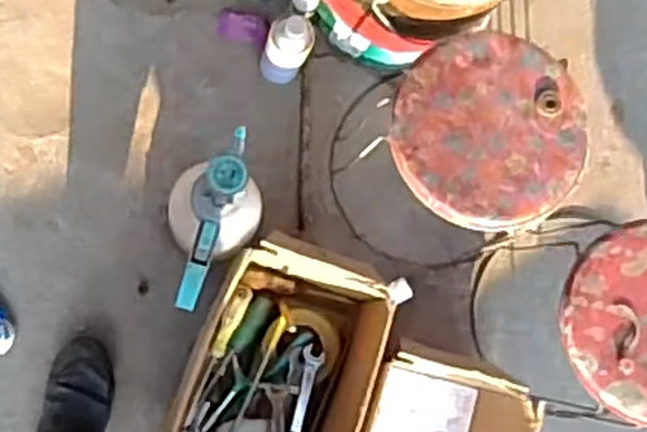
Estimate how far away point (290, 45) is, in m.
1.216
